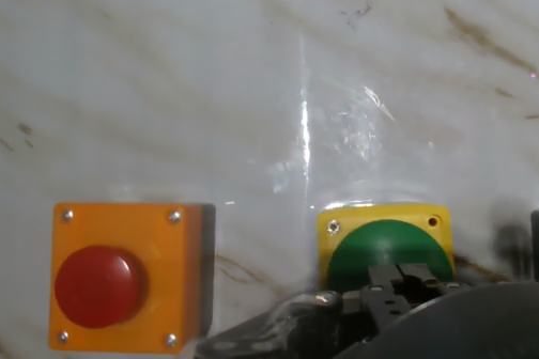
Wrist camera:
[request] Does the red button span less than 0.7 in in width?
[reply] No.
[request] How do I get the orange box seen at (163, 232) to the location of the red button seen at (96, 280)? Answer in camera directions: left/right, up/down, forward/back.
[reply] 1 in left, 1 in down, 1 in back.
